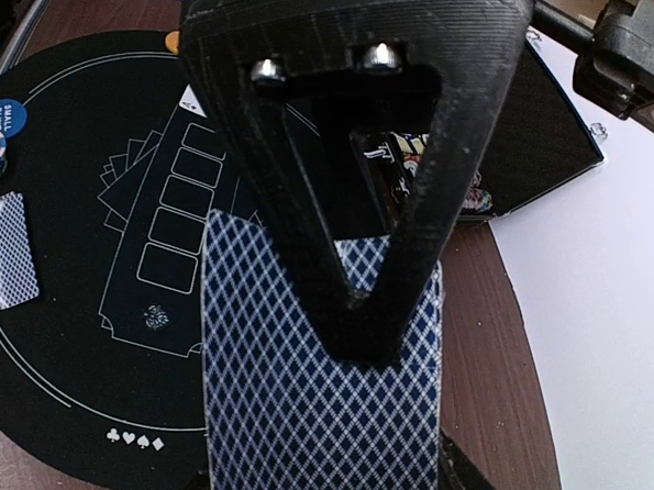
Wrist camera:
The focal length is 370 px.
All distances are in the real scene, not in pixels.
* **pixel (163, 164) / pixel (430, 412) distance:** 31.4 cm
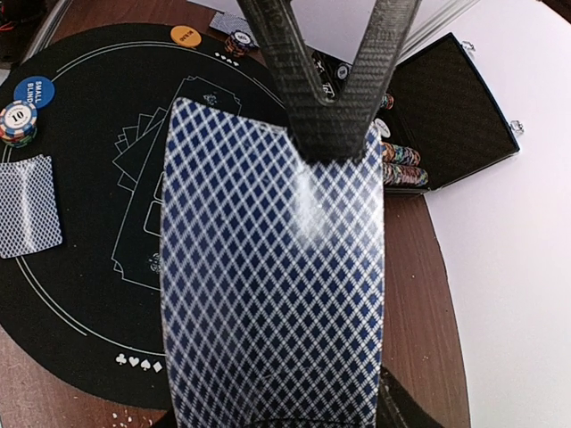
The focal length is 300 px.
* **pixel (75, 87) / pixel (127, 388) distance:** 30.6 cm
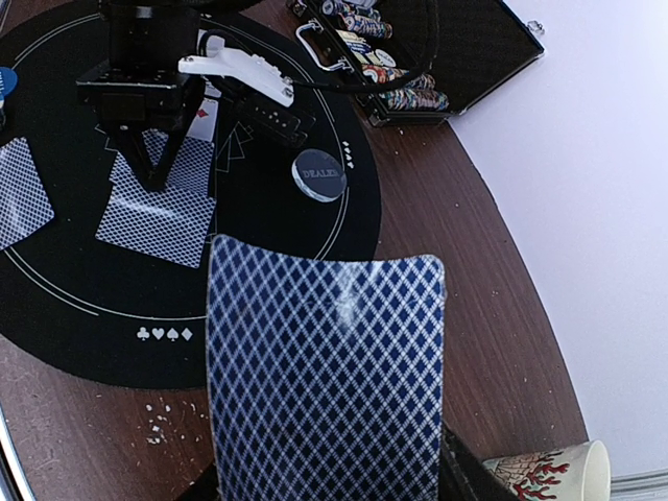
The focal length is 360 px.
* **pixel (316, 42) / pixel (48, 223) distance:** 45.2 cm
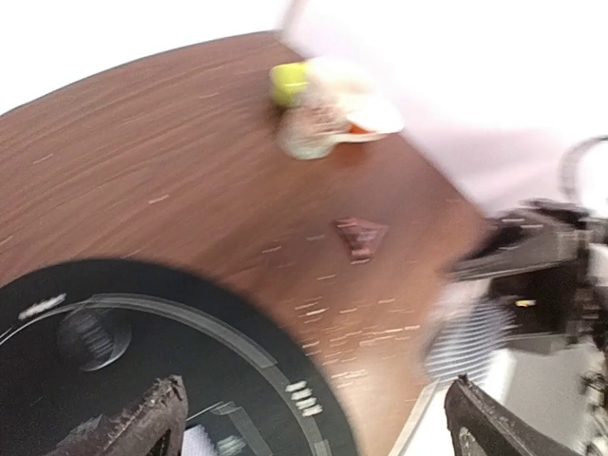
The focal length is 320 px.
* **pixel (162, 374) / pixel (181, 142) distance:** 30.5 cm
